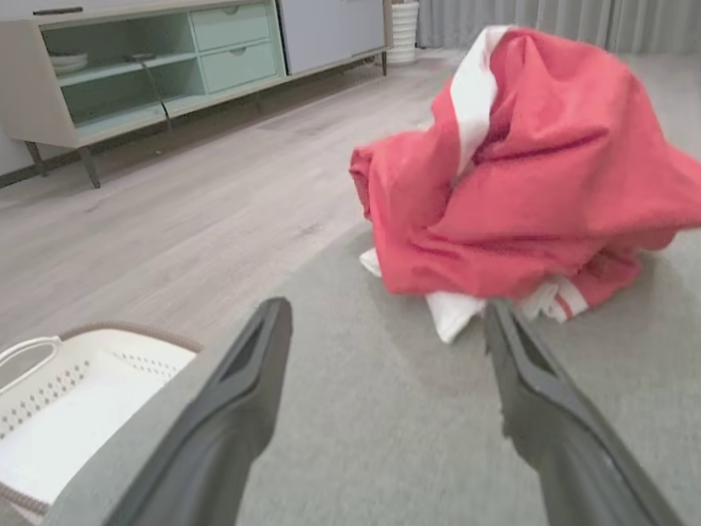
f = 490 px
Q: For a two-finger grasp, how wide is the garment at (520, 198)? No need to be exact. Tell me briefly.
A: 166mm
